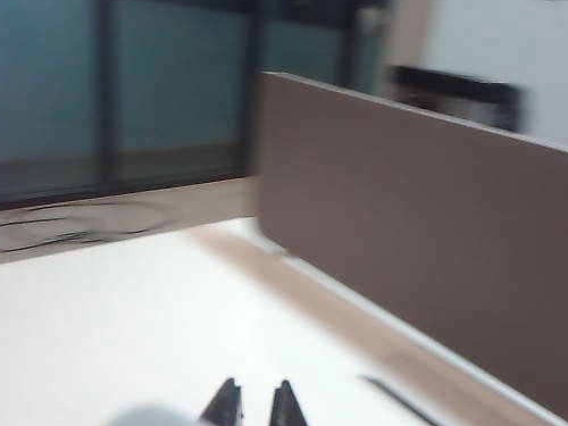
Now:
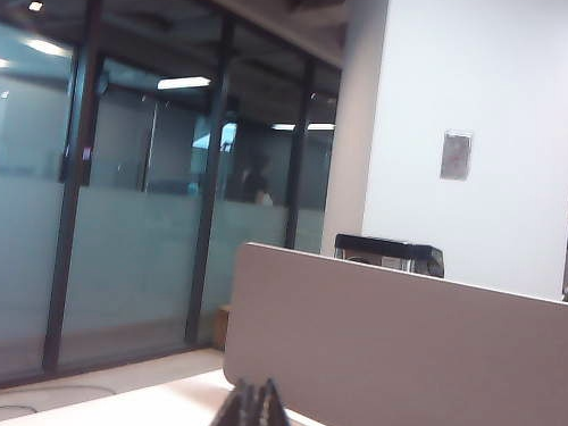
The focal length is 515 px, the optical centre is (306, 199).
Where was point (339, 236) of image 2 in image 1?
[397, 69]
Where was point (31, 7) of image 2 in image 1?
out of view
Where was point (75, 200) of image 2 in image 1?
[109, 13]
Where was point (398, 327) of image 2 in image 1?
[457, 196]
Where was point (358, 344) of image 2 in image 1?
[402, 211]
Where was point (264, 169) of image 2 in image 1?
out of view
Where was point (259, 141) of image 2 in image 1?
out of view
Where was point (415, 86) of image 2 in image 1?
out of view
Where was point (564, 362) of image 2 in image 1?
out of view
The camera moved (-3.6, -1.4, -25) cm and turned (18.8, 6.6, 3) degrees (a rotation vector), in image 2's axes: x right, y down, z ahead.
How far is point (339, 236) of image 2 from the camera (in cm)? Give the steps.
Match in image 1: (397, 69)
Lens distortion: small
Without the rotation = (397, 69) rotated by (-18.8, -6.6, -3) degrees = (332, 239)
Disparity in x = 332 - 339 = -7 px, too small to triangulate
Estimated depth ≈ 156.0 cm
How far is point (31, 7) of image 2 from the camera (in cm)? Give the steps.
Match in image 1: out of view, so can't triangulate
Estimated depth ≈ 289.7 cm
